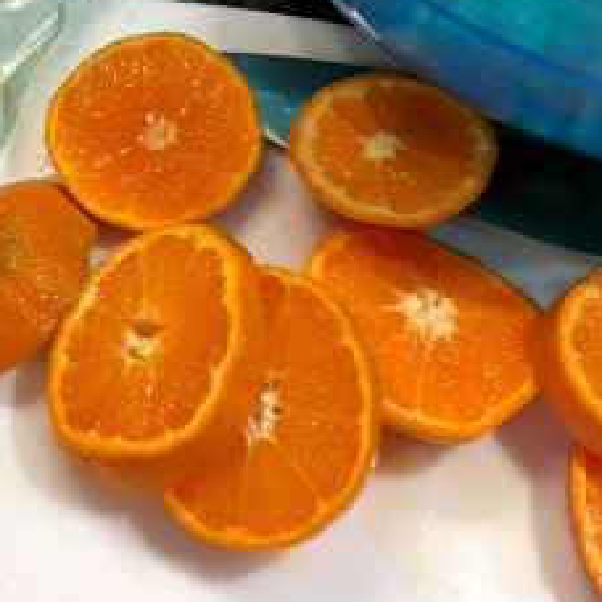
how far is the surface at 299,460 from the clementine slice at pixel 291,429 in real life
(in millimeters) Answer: 7 millimeters.
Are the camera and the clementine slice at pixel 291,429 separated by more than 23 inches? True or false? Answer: False.
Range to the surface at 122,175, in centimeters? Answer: 41.2 centimeters.
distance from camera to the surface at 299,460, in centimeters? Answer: 36.7 centimeters.
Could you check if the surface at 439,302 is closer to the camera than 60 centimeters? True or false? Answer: True.
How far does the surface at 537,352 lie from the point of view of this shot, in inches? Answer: 15.1 inches.
